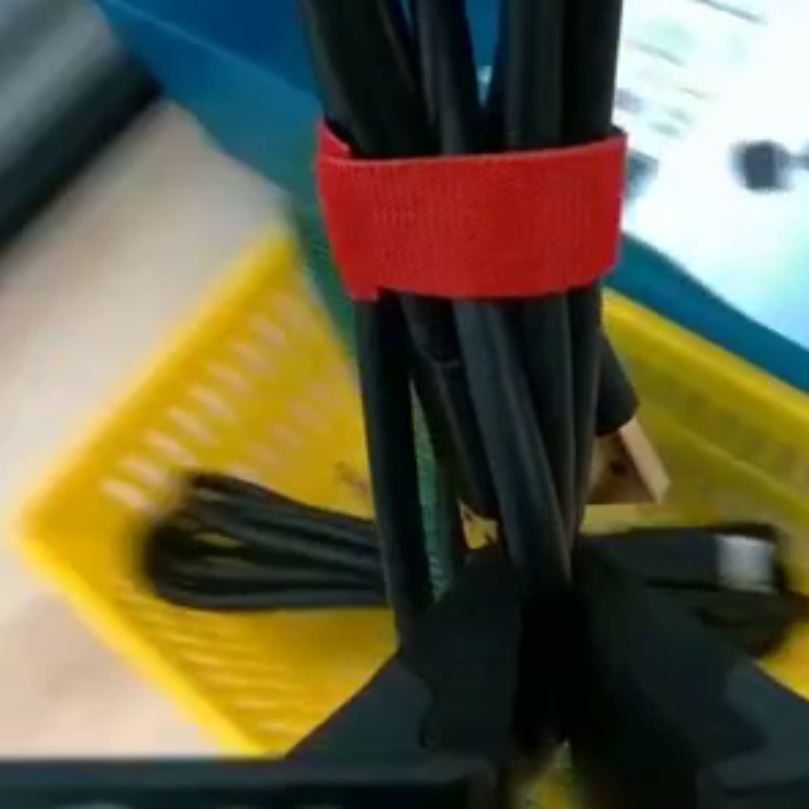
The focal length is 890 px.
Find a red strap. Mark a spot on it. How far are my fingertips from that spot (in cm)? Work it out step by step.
Where the fingertips would meet: pixel (549, 592), depth ≈ 11.0 cm
Red strap: pixel (481, 223), depth ≈ 8.3 cm
Ahead = object depth - fingertip depth = 8.3 - 11.0 = -2.7 cm
Right of the fingertips ≈ -0.9 cm
Down from the fingertips ≈ -3.9 cm
Distance = √(ahead² + right² + down²) = √((-2.7)² + (-0.9)² + (-3.9)²) = 4.8 cm
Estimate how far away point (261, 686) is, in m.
0.180
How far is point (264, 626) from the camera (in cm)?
20.0
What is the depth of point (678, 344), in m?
0.172
